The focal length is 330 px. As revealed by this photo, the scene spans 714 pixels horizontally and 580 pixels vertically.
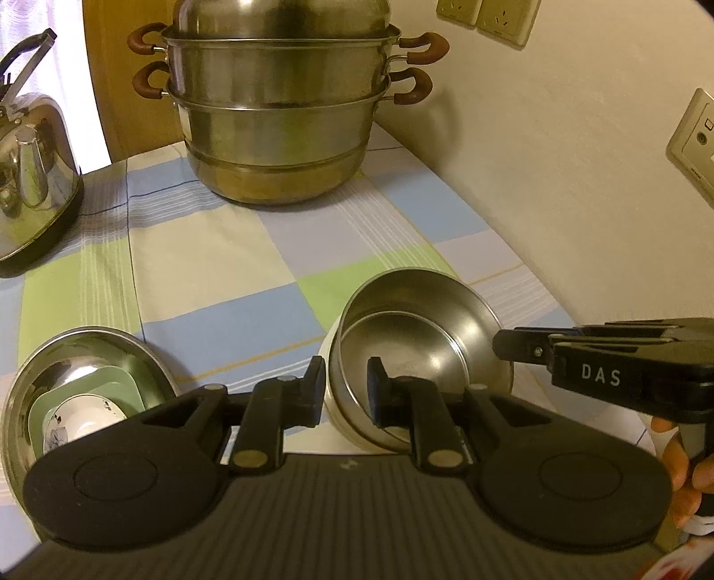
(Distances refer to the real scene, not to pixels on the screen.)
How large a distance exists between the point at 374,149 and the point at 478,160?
0.579 feet

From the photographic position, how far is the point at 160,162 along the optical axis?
442 millimetres

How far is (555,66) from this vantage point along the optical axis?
0.27 metres

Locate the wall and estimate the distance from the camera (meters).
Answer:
(558,179), 0.333 meters

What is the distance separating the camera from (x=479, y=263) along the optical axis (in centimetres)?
39.7

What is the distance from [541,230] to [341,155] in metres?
0.27

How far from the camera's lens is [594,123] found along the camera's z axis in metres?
0.26

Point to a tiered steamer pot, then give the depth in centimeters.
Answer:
[281,112], 29.4 centimeters

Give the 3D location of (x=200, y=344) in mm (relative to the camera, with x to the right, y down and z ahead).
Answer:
(-137, 57, 283)

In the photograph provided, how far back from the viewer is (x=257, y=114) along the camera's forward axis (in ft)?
0.95

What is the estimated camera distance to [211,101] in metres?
0.28

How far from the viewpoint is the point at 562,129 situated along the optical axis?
0.990ft

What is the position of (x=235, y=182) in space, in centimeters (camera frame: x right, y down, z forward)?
(-13.0, -11.5, 35.7)

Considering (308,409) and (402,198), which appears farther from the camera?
(402,198)

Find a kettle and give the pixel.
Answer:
(31, 179)

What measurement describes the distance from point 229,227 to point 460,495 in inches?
14.94

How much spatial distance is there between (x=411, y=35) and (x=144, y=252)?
525 mm

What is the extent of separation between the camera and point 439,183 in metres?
0.49

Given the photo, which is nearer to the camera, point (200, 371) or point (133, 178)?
point (200, 371)

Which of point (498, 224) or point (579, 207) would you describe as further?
point (498, 224)

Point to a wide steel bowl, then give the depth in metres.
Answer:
(89, 357), 0.232 metres
